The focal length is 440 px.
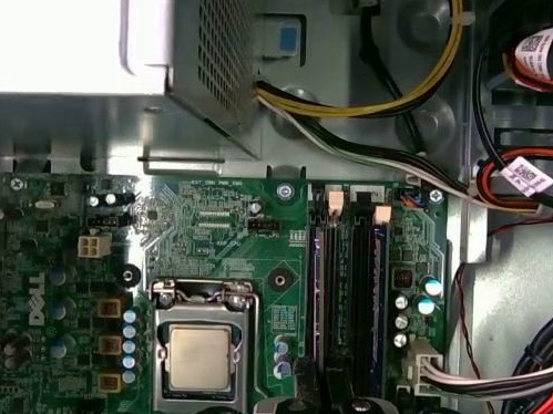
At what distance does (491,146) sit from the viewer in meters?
0.15

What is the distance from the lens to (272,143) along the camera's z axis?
8.76 inches

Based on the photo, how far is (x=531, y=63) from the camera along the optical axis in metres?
0.15

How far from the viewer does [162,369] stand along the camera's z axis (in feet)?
0.70

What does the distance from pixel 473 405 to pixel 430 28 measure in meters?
0.19

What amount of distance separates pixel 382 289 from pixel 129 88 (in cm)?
15.2

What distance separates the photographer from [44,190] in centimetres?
22.1

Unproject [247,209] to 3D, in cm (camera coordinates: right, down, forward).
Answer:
(-1.4, 0.1, 21.4)

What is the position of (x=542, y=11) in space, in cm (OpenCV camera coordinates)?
(9.2, -6.8, 14.6)

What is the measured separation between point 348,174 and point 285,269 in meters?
0.06

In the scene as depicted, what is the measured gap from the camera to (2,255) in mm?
223

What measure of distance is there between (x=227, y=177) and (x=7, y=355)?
142 mm

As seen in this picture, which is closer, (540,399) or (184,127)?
(184,127)

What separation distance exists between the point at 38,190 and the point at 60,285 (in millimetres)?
48

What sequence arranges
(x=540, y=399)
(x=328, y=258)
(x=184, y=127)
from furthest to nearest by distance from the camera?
(x=328, y=258), (x=540, y=399), (x=184, y=127)

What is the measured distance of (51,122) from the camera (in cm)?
10.9

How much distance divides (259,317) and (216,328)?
0.02 m

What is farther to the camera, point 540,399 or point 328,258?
point 328,258

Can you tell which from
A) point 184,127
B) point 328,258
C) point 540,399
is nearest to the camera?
point 184,127

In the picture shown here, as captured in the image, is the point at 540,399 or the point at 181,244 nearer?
the point at 540,399

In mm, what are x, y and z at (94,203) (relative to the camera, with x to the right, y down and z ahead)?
(-88, -2, 215)

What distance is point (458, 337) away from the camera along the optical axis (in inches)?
8.51

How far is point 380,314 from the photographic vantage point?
195 millimetres
